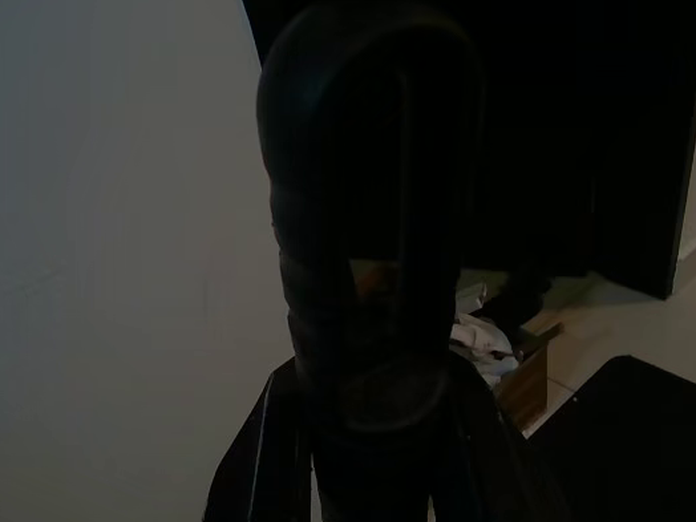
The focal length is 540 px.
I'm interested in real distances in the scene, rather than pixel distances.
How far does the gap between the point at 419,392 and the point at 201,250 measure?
1.409ft

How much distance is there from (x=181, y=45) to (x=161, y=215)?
5.43 inches

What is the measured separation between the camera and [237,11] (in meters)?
0.441

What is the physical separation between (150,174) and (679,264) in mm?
1055

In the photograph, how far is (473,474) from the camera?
0.226ft

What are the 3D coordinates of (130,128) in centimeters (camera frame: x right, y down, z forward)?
(-17.2, -10.5, 41.9)

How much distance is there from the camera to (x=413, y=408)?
75mm

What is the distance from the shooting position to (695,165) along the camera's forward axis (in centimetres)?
101.9

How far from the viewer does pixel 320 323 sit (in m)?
0.067

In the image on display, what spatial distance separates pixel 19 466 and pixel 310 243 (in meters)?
0.497

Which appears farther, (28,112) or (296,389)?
(28,112)

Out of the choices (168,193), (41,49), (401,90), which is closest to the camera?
(401,90)

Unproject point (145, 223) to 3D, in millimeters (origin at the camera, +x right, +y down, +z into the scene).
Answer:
(-171, -31, 446)

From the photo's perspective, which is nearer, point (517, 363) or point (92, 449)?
point (92, 449)

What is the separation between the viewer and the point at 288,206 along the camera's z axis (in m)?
0.061

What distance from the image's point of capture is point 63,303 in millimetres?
424

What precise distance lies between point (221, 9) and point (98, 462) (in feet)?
1.349

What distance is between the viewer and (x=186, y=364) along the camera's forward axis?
1.653 feet

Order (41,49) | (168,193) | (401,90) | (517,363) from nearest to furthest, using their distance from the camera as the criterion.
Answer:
(401,90)
(41,49)
(168,193)
(517,363)

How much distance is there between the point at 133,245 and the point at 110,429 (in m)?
0.174

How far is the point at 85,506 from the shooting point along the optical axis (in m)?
0.482

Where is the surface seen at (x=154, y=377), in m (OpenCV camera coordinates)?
(-0.179, 0.108, 0.488)
